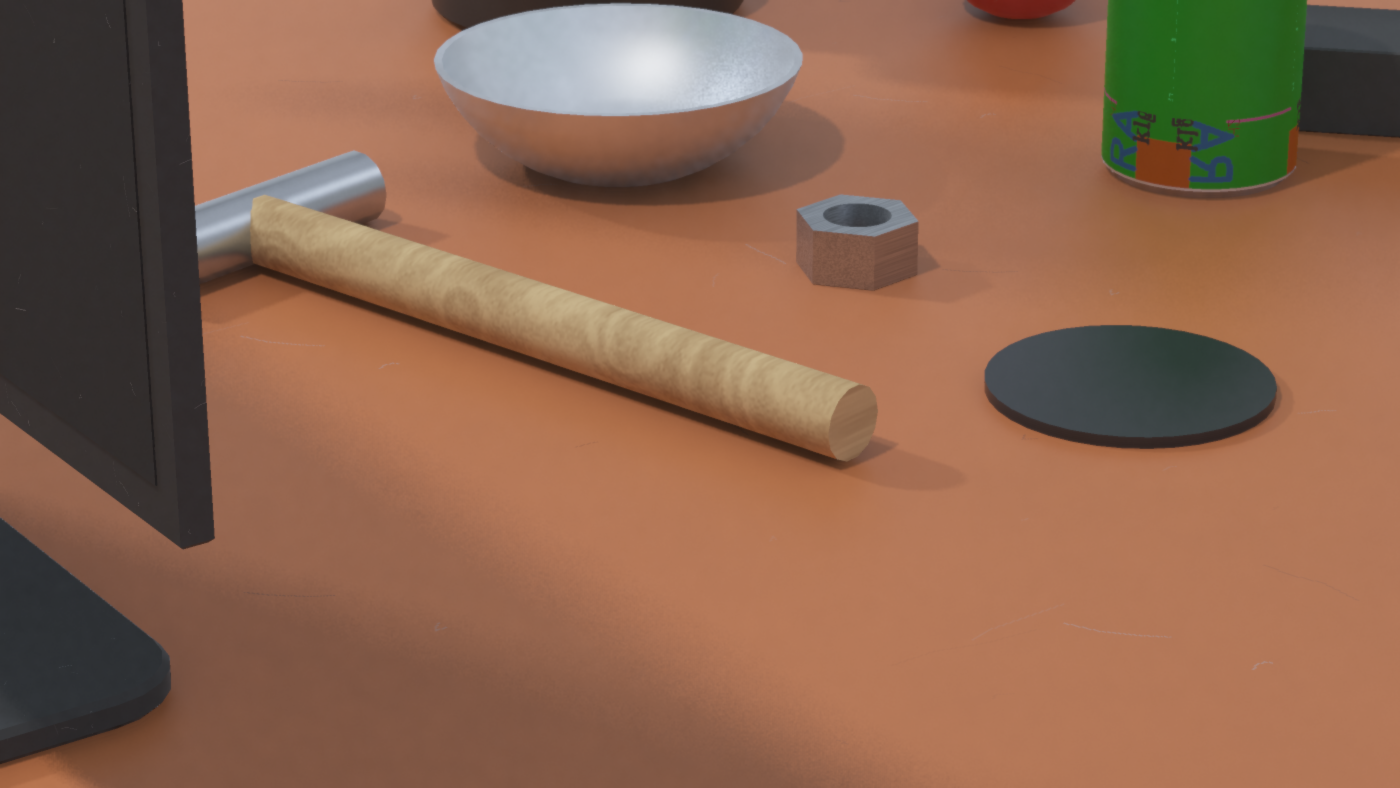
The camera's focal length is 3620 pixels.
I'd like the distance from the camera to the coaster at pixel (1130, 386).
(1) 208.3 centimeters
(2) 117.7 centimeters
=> (2)
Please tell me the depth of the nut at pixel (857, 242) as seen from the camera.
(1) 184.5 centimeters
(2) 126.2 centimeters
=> (2)
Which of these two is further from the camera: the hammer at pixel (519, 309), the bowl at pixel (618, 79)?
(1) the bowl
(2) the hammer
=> (1)
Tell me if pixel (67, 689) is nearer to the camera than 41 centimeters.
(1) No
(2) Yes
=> (1)
